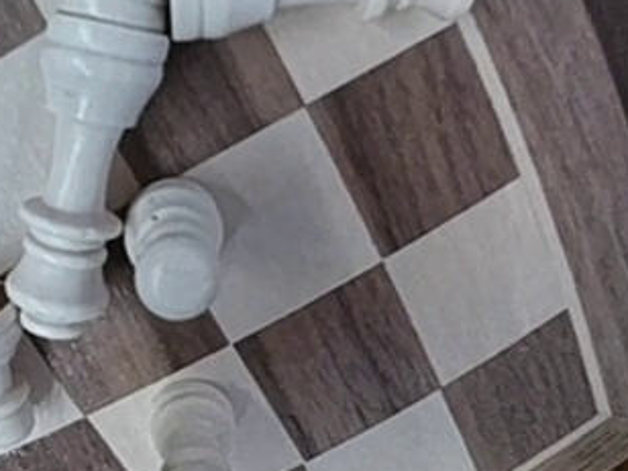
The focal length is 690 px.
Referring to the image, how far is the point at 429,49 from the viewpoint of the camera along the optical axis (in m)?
0.112

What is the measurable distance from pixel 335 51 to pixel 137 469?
8.3 centimetres

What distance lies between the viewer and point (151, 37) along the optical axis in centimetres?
8.8

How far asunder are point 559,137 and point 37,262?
0.092m

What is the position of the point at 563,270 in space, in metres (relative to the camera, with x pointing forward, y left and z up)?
(0.131, -0.049, -0.008)

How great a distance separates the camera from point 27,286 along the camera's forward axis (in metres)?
0.094

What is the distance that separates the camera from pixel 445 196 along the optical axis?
0.394 ft

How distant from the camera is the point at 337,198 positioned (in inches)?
4.55

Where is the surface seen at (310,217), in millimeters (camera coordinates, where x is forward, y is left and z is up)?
(115, 1, 3)

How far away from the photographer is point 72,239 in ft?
0.306

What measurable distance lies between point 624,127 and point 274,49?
0.070m

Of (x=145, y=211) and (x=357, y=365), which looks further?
(x=357, y=365)

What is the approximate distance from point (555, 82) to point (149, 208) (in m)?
0.075

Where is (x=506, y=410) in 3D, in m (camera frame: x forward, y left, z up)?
(0.138, -0.040, -0.036)

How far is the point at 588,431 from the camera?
145mm

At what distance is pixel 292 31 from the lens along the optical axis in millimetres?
106

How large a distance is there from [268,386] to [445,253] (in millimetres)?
39

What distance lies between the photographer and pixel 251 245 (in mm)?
115

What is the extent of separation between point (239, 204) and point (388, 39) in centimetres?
3.6
